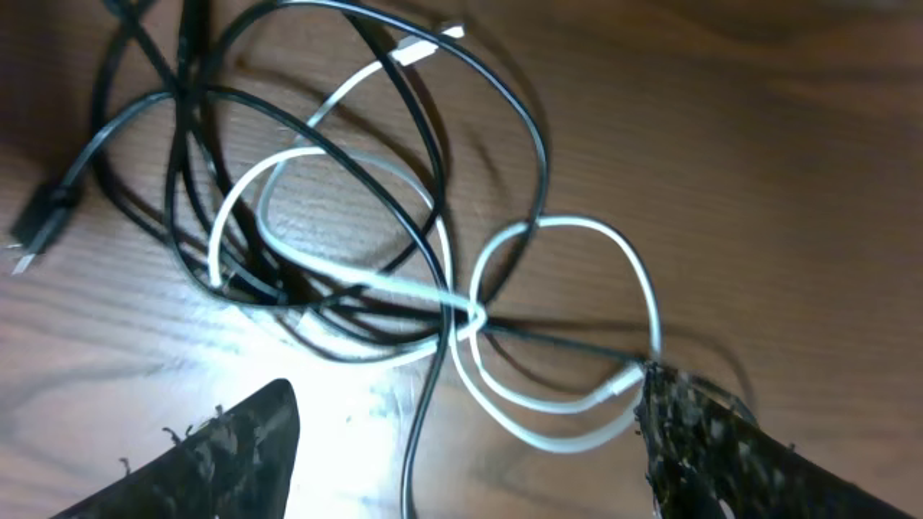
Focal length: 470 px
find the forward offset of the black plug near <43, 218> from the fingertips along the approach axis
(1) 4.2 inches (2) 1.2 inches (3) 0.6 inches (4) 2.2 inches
1
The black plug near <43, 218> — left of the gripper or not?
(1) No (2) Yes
2
